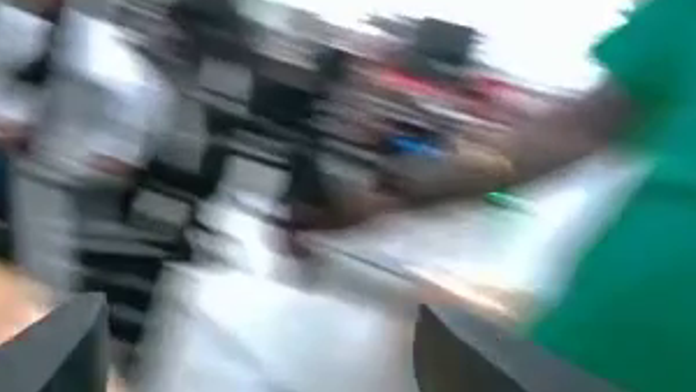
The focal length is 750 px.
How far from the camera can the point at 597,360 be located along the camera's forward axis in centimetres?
54.9

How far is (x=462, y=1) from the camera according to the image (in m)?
3.04

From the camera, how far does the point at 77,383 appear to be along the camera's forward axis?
83 millimetres

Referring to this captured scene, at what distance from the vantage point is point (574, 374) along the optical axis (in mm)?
85
